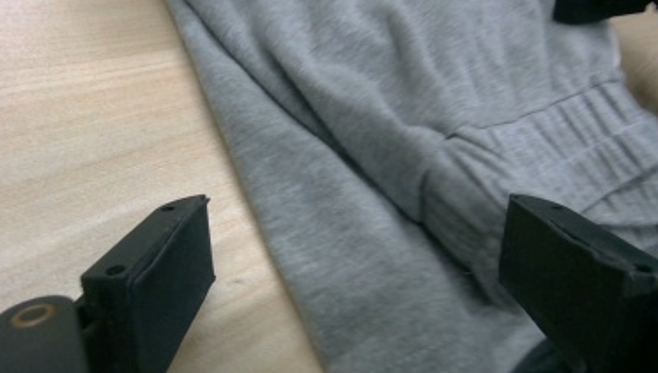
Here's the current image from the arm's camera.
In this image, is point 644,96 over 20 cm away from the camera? Yep.
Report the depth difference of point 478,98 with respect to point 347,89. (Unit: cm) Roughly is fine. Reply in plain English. Point 478,98 is farther by 3 cm.
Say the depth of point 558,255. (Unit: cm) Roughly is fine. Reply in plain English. About 8 cm from the camera.
